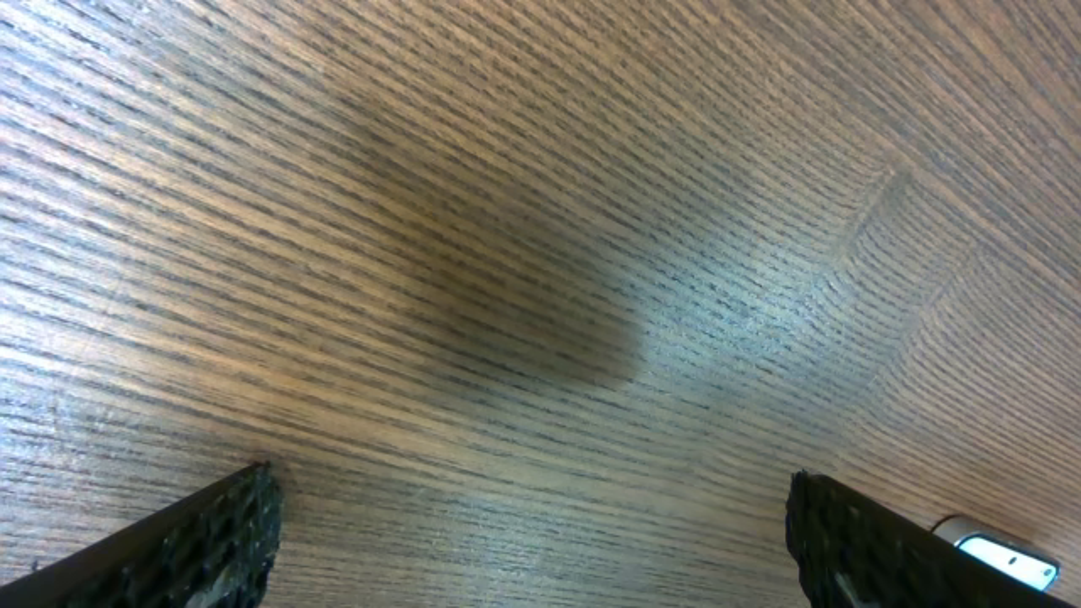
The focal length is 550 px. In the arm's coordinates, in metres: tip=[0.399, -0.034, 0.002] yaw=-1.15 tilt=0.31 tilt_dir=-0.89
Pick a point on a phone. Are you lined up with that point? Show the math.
Phone: pixel (985, 542)
Going straight down, the gripper lands at: (511, 443)
Gap right in the image ≈ 0.155 m
Gap up in the image ≈ -0.067 m
Image right, in the arm's axes = (cos(yaw), sin(yaw)) = (cos(-1.15), sin(-1.15)) = (0.408, -0.913)
Image up, in the arm's axes = (-sin(yaw), cos(yaw)) = (0.913, 0.408)
Move = gap right × image right + gap up × image up = 0.155 × (0.408, -0.913) + (-0.067) × (0.913, 0.408) = (0.002, -0.169) m
Goal = tip + move = (0.399, -0.034) + (0.002, -0.169) = (0.401, -0.203) m
Distance to move = √(0.002² + (-0.169)²) = 0.169 m
Lined up (within 0.02 m)? 0.169 ≥ 0.02, so no
